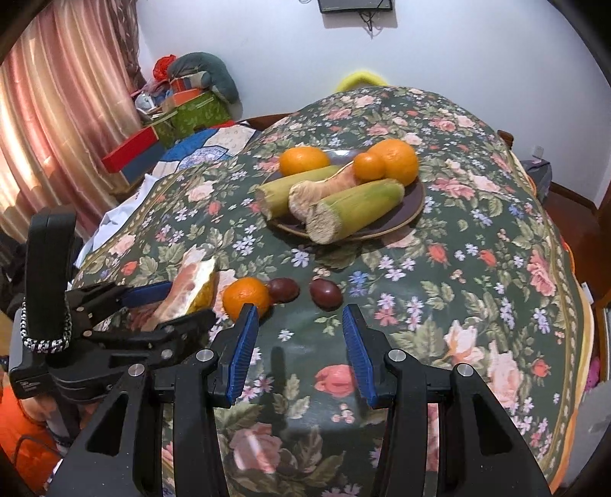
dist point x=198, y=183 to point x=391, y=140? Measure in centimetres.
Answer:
Approximately 27.2 cm.
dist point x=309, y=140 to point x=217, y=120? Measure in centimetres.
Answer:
Approximately 139.9 cm.
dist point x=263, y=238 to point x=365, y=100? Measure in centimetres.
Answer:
Approximately 47.8 cm.
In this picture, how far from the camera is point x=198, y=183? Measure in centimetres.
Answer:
Its depth is about 32.2 cm.
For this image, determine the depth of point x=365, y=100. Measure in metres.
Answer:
The depth is 0.480 m.
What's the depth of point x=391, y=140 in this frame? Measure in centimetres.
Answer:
I'd say 23.4 cm.
